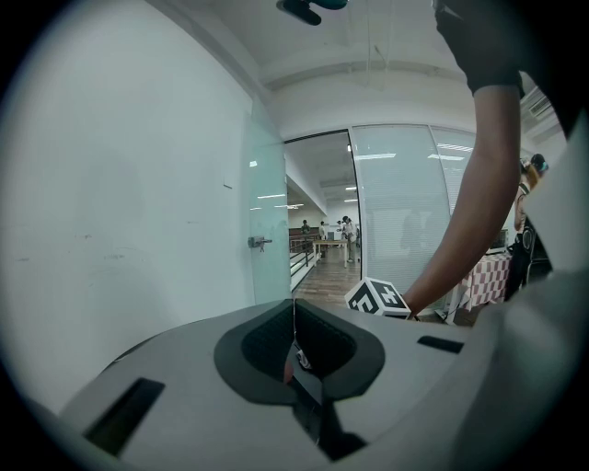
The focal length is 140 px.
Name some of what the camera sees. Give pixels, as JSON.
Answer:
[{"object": "glass door", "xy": [267, 221]}, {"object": "white wall", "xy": [121, 184]}]

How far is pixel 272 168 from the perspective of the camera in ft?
4.763

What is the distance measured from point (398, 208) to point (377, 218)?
25.7 centimetres

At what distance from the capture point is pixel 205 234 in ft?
2.421

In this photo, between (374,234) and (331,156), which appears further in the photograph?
(331,156)

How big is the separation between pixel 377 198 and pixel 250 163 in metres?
1.334

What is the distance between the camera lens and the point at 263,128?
127.9 centimetres

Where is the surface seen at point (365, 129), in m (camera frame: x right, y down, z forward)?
(0.851, -1.250, 1.313)

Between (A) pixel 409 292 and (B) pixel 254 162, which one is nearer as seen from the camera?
(A) pixel 409 292

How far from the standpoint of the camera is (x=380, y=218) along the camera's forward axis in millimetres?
1369

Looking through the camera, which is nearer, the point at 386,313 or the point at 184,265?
the point at 386,313

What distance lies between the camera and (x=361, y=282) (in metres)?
0.207

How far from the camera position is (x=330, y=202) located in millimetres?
2262

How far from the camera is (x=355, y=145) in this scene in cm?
138.4

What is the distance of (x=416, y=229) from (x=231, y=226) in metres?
1.807

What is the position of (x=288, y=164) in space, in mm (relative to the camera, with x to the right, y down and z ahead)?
(-81, -1015, 1886)

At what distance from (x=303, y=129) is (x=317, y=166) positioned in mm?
656

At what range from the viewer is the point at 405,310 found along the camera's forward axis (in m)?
0.157
